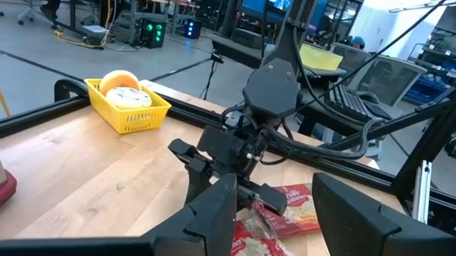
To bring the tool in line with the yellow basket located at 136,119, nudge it left.
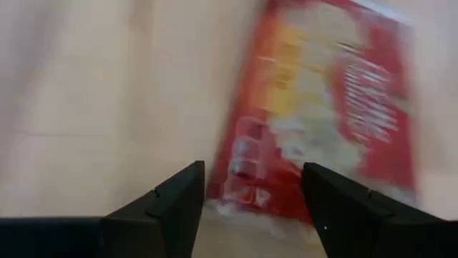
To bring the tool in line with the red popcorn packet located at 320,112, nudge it right.
